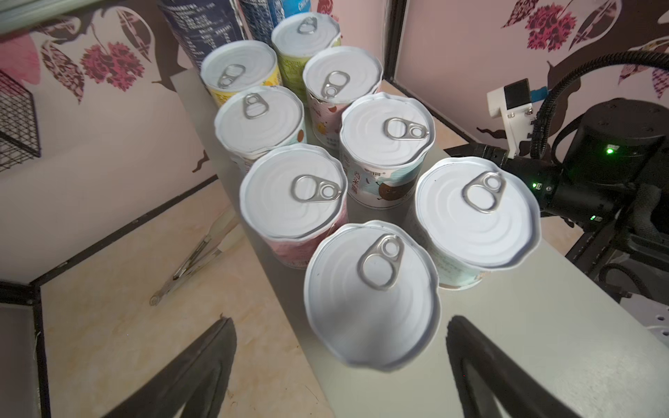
How wide do my fingers need to spread to hold the short can at pixel x=293, y=185?
Answer:
7.7 cm
Which is further into the scene, the short can at pixel x=293, y=185 or the pink-labelled tin at pixel x=342, y=74?
Answer:
the pink-labelled tin
